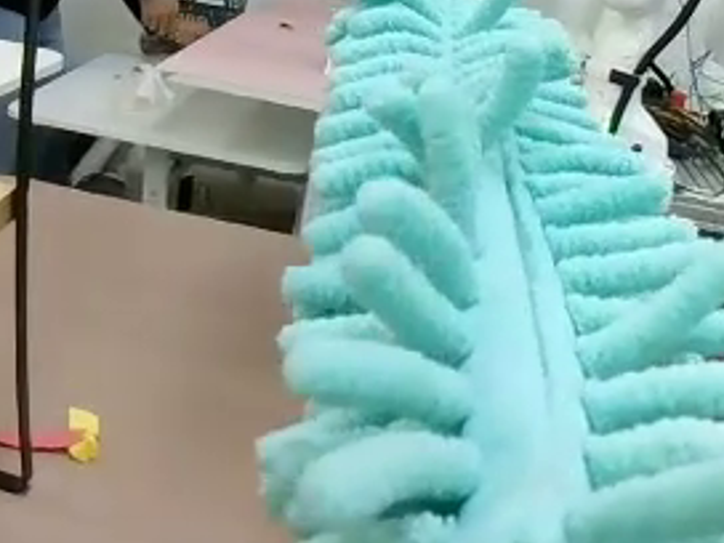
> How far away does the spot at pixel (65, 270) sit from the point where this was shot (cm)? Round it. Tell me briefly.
The depth of the spot at pixel (65, 270) is 68cm.
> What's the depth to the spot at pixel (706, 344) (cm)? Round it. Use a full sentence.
The distance from the camera to the spot at pixel (706, 344) is 11cm.
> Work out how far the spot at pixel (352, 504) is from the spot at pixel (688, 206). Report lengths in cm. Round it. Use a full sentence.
Measured point to point, the spot at pixel (352, 504) and the spot at pixel (688, 206) are 159cm apart.
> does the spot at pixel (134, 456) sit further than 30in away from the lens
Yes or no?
No.
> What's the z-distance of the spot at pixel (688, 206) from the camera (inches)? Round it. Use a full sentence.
The spot at pixel (688, 206) appears at a camera distance of 62in.
